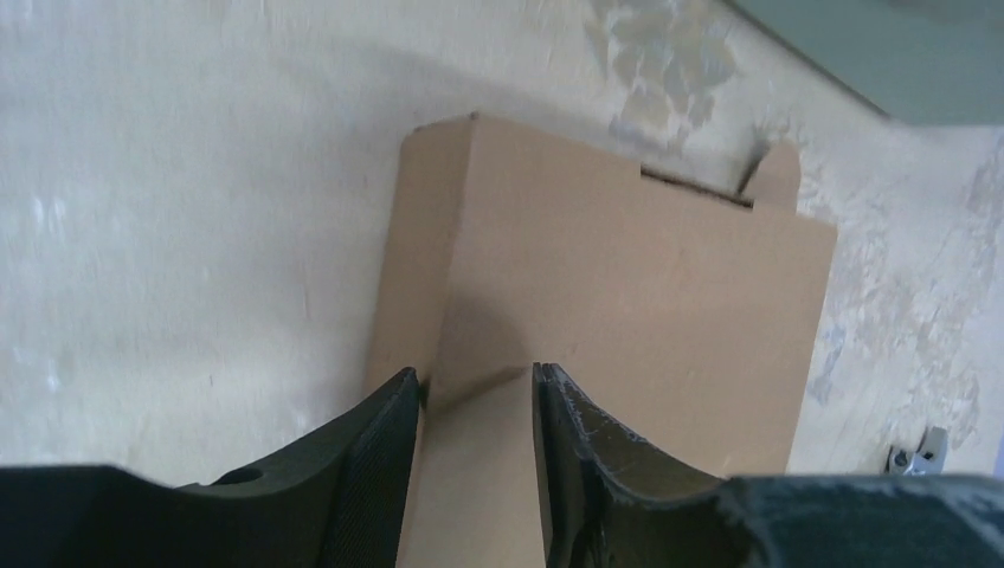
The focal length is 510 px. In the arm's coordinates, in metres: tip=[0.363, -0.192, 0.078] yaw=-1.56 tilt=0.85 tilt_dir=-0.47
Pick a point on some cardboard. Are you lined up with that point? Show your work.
Cardboard: at (562, 260)
Spot straight below the gripper: (481, 371)
Error right in the picture ≈ 0.026 m
Error up in the picture ≈ 0.032 m
Picture right, in the arm's axes = (cos(yaw), sin(yaw)) = (cos(-1.56), sin(-1.56)) = (0.011, -1.000)
Picture up, in the arm's axes = (-sin(yaw), cos(yaw)) = (1.000, 0.011)
Move = error right × picture right + error up × picture up = 0.026 × (0.011, -1.000) + 0.032 × (1.000, 0.011) = (0.032, -0.026) m
New position = tip + move = (0.363, -0.192) + (0.032, -0.026) = (0.395, -0.218) m
Distance to move = √(0.032² + (-0.026)²) = 0.041 m
Lined up (within 0.02 m)? 0.041 ≥ 0.02, so no
